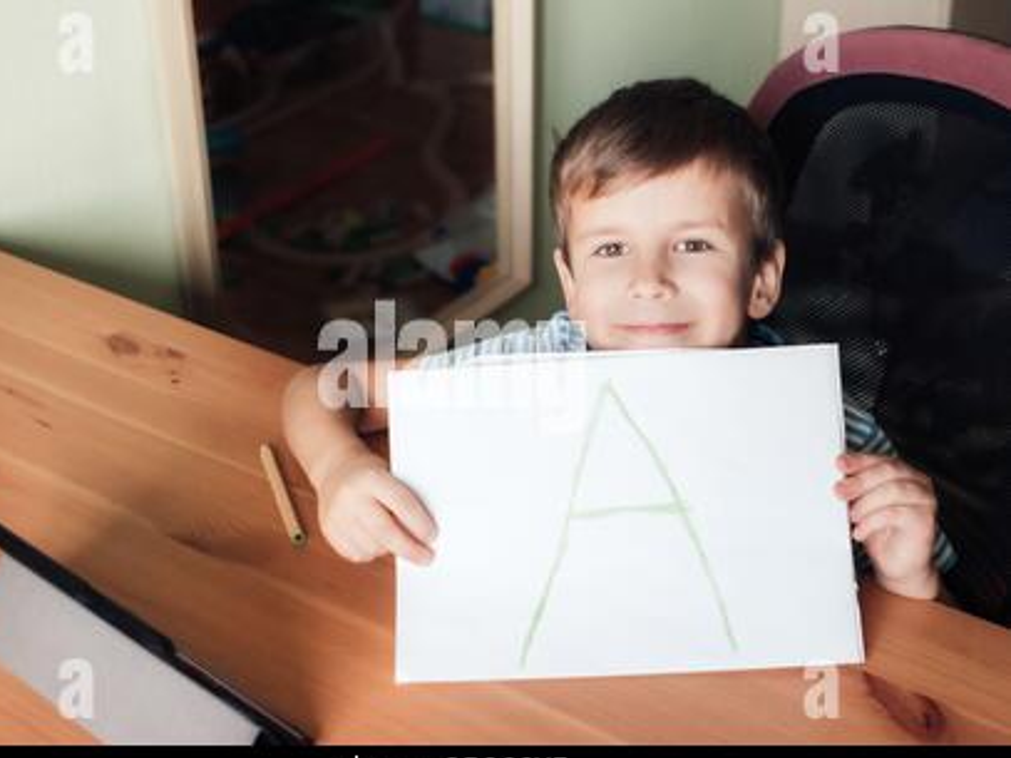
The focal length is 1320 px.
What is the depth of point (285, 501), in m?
0.886
